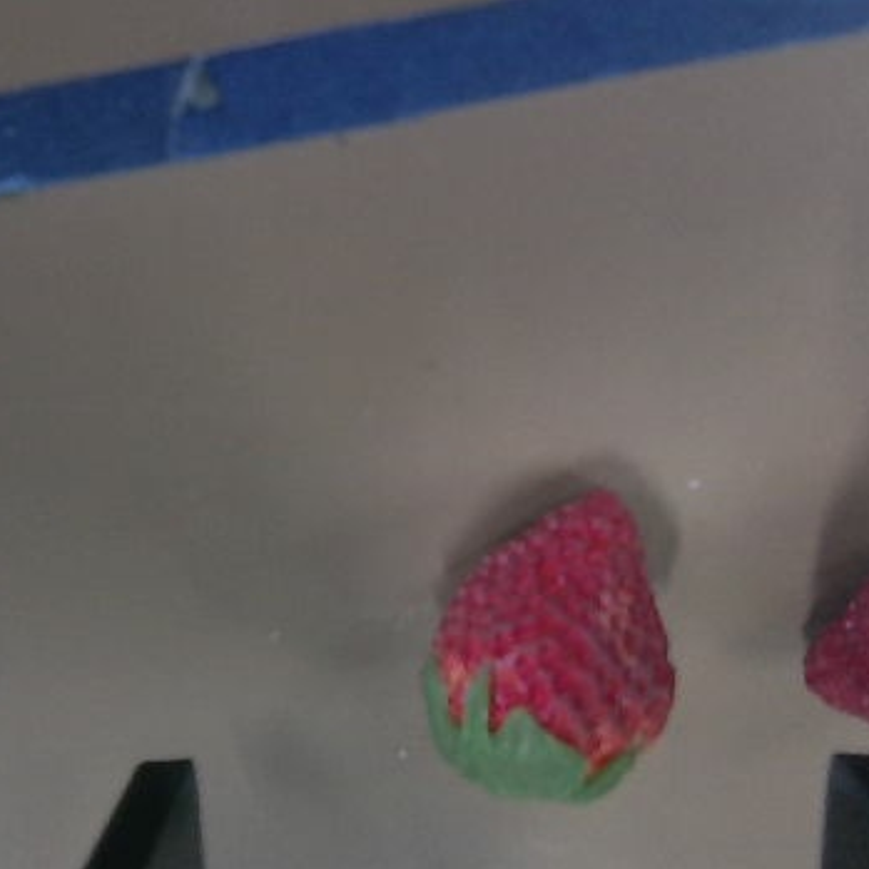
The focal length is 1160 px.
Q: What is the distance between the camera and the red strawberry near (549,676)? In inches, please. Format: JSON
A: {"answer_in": 5.2}
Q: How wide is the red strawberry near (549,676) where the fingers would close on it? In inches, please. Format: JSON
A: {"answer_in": 1.1}
